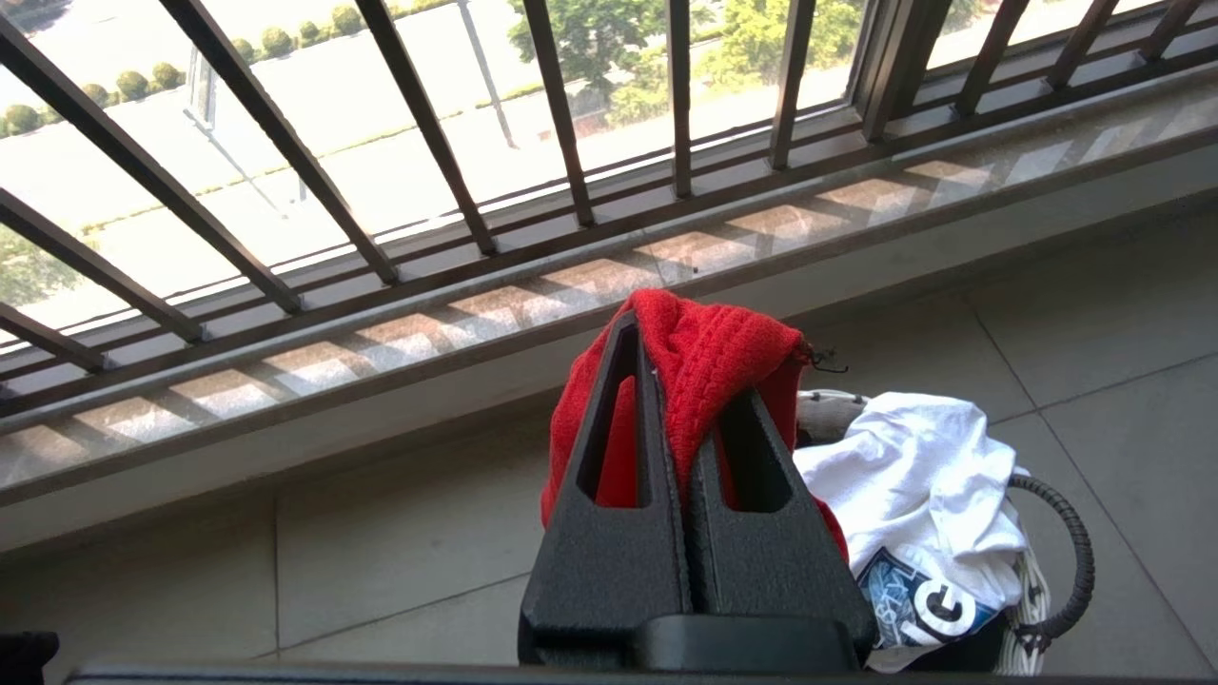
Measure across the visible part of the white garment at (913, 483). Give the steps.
Physical span: about 22.0 cm
Opposite edges: (881, 395), (968, 634)
Span in the image = sqrt((968 - 881)^2 + (634 - 395)^2) = 254 px
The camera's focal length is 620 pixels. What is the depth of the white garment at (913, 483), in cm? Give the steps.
Distance = focal length * physical span / span in the image = 620 * 22.0 / 254 = 53.7 cm
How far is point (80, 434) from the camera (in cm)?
78.4
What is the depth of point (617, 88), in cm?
65.0
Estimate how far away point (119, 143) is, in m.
0.522
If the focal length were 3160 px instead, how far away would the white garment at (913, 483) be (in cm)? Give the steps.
Distance = focal length * physical span / span in the image = 3160 * 22.0 / 254 = 273.7 cm
